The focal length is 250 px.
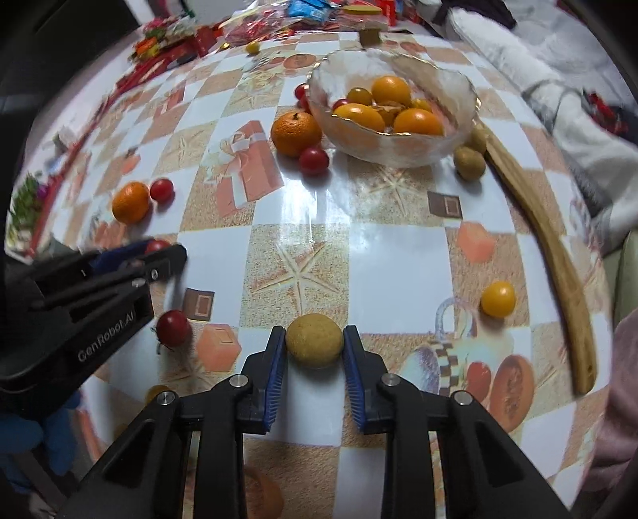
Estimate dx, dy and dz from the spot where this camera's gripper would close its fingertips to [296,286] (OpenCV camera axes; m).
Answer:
(-0.011, -0.028, 0.011)

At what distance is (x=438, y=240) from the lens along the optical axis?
0.451ft

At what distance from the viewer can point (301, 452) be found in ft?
0.366

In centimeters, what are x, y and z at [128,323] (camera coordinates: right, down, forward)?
(-7.1, 2.0, 7.3)

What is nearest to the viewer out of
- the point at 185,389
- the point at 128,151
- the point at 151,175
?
the point at 185,389

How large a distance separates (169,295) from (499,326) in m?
0.219

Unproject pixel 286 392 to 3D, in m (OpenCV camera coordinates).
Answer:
(-0.015, 0.066, 0.124)

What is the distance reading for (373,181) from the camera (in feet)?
0.509

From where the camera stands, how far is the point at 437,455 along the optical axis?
9.9 centimetres

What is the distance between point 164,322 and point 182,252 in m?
0.049

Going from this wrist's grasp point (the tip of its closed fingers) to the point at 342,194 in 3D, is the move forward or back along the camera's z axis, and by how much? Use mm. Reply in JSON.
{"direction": "forward", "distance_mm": 26}

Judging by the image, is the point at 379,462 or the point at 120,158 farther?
the point at 120,158

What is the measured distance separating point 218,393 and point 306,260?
94mm

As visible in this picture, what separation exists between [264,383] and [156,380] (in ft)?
0.389

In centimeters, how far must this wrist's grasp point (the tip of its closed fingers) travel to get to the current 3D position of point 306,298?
2.4

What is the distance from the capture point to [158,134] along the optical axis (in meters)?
0.219

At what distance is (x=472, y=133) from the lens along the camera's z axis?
0.133m

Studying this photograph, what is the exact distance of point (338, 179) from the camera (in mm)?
159

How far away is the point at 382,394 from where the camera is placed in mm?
69

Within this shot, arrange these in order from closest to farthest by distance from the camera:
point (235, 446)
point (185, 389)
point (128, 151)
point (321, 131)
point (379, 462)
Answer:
point (235, 446) → point (379, 462) → point (185, 389) → point (321, 131) → point (128, 151)

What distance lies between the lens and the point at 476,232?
0.135m

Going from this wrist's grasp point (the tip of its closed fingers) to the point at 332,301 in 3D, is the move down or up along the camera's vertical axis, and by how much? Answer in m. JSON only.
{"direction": "up", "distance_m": 0.020}

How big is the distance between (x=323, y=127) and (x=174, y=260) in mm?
131

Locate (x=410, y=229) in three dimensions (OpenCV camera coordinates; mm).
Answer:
(60, -26, 142)

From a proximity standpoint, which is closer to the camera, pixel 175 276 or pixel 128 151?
pixel 175 276

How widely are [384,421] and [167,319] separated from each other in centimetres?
12.8

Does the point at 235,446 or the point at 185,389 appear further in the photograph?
the point at 185,389
